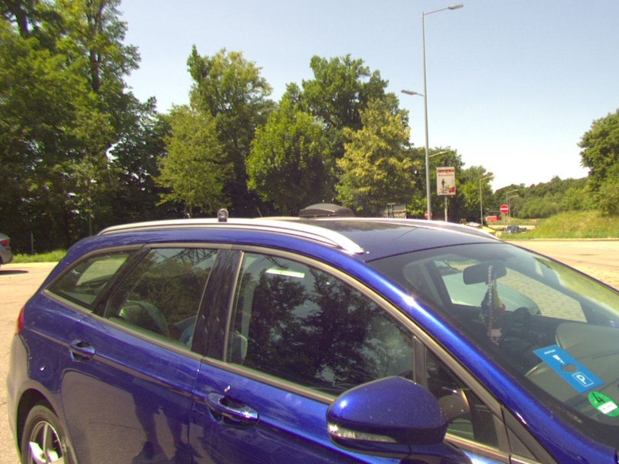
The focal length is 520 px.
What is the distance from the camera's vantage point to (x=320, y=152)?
121 ft

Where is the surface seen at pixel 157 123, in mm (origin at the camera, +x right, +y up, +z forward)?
(-13938, 9846, 48966)

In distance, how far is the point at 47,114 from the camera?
2959 centimetres

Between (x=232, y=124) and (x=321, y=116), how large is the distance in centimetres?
3055

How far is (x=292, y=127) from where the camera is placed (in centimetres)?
3736

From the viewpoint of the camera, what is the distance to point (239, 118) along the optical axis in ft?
163

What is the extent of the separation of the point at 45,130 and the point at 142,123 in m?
13.5

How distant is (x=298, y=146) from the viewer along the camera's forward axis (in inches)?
1376

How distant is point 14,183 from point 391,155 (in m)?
17.9

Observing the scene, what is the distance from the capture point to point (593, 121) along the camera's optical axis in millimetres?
49548

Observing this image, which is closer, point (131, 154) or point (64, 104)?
point (64, 104)

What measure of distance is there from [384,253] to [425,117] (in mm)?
25468

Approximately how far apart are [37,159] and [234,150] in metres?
29.3

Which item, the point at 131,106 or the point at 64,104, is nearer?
the point at 64,104

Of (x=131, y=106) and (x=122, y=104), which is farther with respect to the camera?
(x=131, y=106)

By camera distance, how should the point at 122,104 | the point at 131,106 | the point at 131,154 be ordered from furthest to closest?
the point at 131,106, the point at 131,154, the point at 122,104

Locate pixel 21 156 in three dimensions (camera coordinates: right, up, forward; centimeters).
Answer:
(-1526, 391, 2877)

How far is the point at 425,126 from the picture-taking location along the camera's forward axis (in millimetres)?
26624

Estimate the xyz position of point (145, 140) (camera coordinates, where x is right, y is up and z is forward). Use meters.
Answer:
(-12.20, 6.67, 39.73)

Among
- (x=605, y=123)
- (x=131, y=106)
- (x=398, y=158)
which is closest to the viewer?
(x=398, y=158)

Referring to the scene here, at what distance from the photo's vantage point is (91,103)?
107 feet

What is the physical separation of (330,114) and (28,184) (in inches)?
1920

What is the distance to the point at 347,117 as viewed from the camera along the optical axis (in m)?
70.8
